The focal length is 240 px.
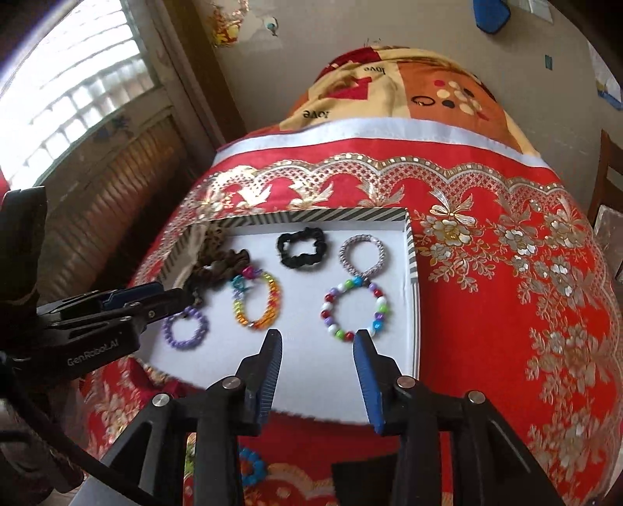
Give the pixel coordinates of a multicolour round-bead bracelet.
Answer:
[354, 307]

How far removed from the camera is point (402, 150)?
324 mm

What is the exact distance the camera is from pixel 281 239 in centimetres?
30.2

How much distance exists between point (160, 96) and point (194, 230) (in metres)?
0.51

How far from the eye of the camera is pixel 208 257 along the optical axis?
0.31 meters

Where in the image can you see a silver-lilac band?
(364,255)

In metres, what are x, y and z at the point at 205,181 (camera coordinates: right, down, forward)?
(-0.239, -0.210, 0.466)

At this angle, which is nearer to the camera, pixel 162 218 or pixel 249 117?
pixel 162 218

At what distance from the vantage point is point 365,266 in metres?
0.27

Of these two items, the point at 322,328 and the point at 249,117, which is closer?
the point at 322,328

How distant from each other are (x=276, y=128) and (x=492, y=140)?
422 mm

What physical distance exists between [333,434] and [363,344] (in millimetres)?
122

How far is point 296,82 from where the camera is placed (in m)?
0.55

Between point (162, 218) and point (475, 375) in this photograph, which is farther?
point (162, 218)

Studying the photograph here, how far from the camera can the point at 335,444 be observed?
16.7cm

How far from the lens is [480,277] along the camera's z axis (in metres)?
0.22

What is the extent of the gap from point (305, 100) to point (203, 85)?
1.197ft

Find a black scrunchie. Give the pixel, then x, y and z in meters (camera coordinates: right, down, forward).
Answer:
[301, 253], at (-0.014, -0.028, 0.298)

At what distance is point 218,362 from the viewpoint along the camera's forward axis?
23.6cm

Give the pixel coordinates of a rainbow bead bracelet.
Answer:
[256,299]

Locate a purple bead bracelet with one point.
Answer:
[185,327]

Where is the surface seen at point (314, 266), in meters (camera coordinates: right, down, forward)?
(0.001, -0.011, 0.281)
